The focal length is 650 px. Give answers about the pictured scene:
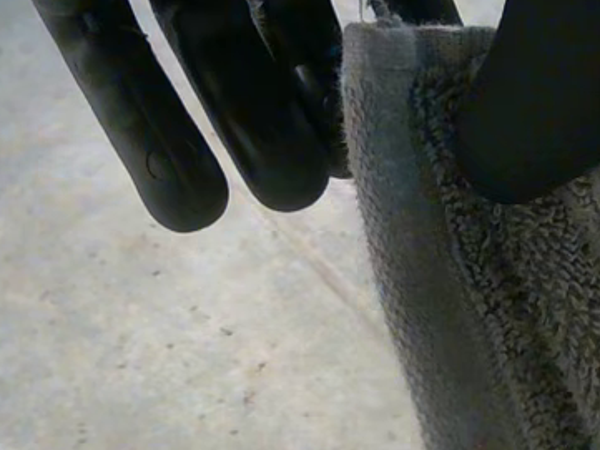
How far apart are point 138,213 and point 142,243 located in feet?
0.151

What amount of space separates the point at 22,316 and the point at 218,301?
0.786 feet

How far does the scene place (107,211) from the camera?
90.1 cm

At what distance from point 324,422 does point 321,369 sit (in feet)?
0.200

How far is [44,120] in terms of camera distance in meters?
0.993

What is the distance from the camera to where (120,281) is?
0.850 m

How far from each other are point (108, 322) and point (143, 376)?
83mm

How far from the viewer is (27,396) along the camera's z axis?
78.3 centimetres

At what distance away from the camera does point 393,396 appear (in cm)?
73.0

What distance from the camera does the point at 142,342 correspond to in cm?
80.8

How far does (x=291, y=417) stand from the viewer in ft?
2.425

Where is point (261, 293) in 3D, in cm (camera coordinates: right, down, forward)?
(-4.6, 8.4, 82.0)

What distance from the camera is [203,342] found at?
798mm

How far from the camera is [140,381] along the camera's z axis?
30.87 inches

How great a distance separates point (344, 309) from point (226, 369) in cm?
15.5

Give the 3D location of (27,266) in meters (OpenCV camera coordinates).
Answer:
(-0.346, 0.053, 0.866)

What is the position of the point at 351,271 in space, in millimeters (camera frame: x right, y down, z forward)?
(65, 58, 816)
